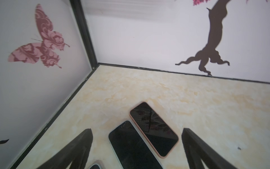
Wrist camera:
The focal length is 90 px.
What lateral offset do the fingertips have to make up to be aligned with the phone at pixel <153, 128>?
(1) right 5.0 cm (2) left 5.0 cm
1
According to the camera on the gripper, do we move up or down to point at the pink case at pixel <161, 156>?
(1) up (2) down
2
Where is the pink case at pixel <161, 156> left-right relative to the gripper fingers, and how far?
(1) left 6.2 cm (2) right 6.2 cm
2
How far does the TCP still need to travel forward to reach the level of the pink case at pixel <161, 156>?
(1) 11.9 cm (2) 3.3 cm (3) 1.7 cm (4) 6.3 cm
4
